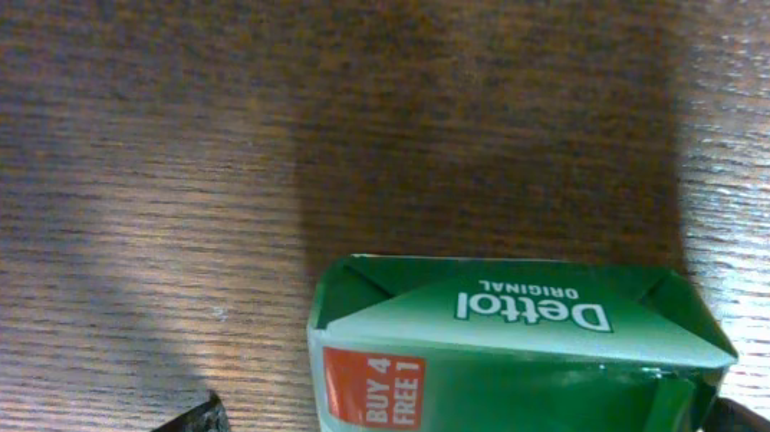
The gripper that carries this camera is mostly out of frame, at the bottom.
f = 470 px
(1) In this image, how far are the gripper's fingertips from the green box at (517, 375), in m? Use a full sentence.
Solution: From the end effector fingertips to the green box at (517, 375) it is 0.043 meters.
